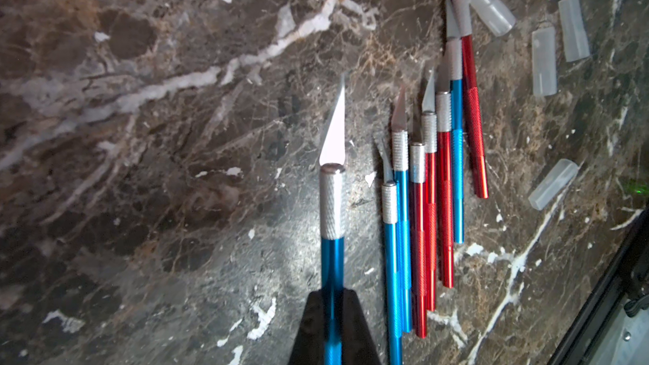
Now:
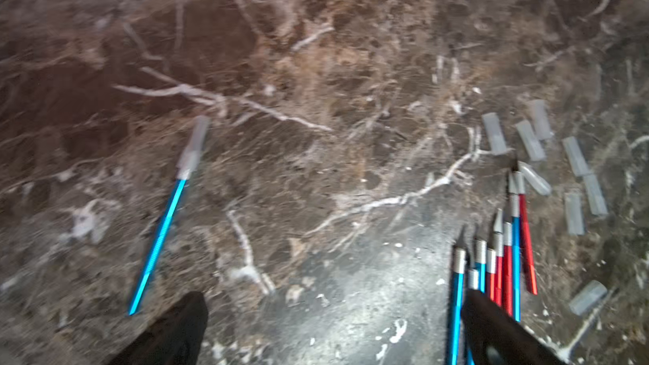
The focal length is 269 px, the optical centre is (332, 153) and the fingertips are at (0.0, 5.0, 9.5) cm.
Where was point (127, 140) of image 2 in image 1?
out of view
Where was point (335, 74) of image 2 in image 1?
out of view
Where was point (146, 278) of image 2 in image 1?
out of view
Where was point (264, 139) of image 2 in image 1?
out of view
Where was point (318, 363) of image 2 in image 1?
out of view
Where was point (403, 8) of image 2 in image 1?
out of view
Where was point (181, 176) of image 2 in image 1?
out of view
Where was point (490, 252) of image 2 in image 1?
[416, 148]
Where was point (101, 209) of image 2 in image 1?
out of view
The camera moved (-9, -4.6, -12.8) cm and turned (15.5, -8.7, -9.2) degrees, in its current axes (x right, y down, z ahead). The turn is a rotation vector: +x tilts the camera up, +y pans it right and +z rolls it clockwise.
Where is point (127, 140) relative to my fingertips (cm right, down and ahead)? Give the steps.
In image 1: out of view, so can't triangulate
Depth by eye: about 20.4 cm
Right of the camera: about -15.7 cm
Down from the camera: about -0.9 cm
From the fingertips = (right, down, depth) - fingertips = (-15.7, -0.9, 20.4) - (0.0, 5.0, 9.5) = (-15.7, -5.9, 10.9) cm
Between the fingers? no
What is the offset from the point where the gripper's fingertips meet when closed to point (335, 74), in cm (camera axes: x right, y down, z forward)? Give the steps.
In image 1: out of view, so can't triangulate
Depth by eye: about 24.6 cm
Right of the camera: about 0.3 cm
Down from the camera: about -6.8 cm
From the fingertips = (right, down, depth) - fingertips = (0.3, -6.8, 24.6) - (0.0, 5.0, 9.5) = (0.3, -11.8, 15.1) cm
Between the fingers? no
